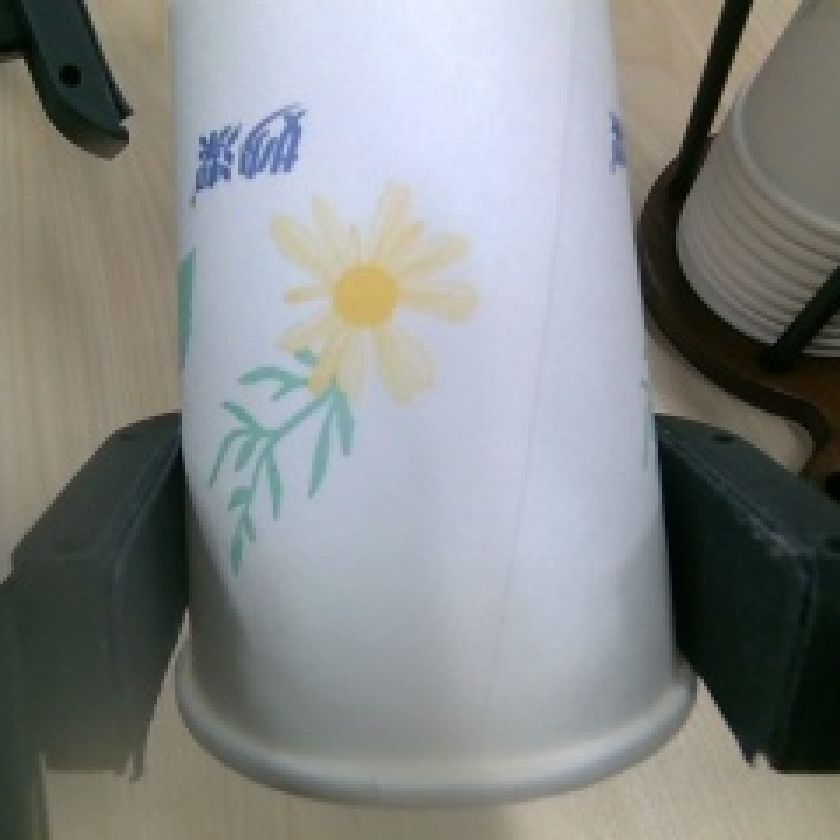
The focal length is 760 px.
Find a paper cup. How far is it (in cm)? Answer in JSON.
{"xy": [432, 659], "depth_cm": 6.1}
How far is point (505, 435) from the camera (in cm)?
6.2
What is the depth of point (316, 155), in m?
0.063
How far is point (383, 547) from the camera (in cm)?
6.1
